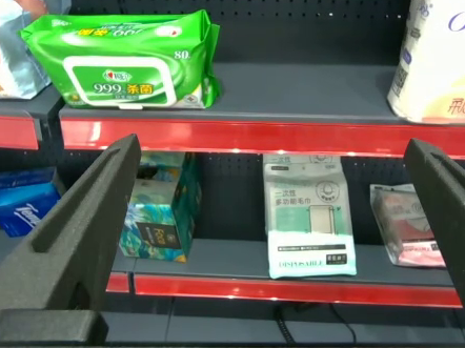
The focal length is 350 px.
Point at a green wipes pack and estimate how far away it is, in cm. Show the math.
Location: (128, 62)
Opposite edges: (40, 62), (212, 59)
Size in the image = √((212 − 40)² + (62 − 59)²) = 172 px
True size ≈ 18.2 cm
Distance from the camera = focal length × true size ÷ size in the image = 350 × 18.2 ÷ 172 = 37.0 cm
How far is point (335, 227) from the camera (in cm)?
69.5
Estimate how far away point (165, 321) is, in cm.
94.7
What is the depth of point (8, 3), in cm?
40.3
